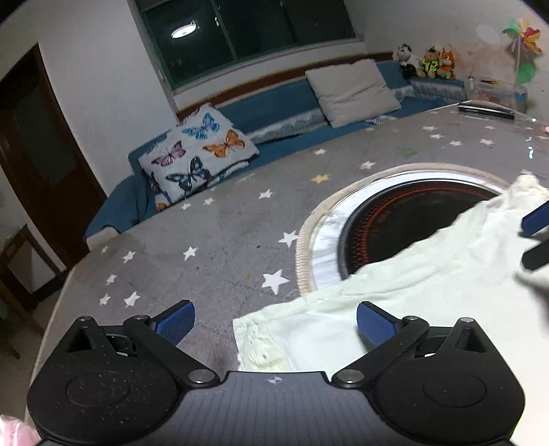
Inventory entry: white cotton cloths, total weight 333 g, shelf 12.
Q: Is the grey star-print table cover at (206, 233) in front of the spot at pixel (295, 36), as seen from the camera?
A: yes
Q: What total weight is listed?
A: The listed total weight is 333 g.
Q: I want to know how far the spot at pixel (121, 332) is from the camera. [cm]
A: roughly 8.3 cm
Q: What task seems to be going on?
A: A gripper seems to be handling a white cloth on a table.
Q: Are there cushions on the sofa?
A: Yes
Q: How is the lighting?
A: The scene is evenly lit indoors, with no harsh shadows.
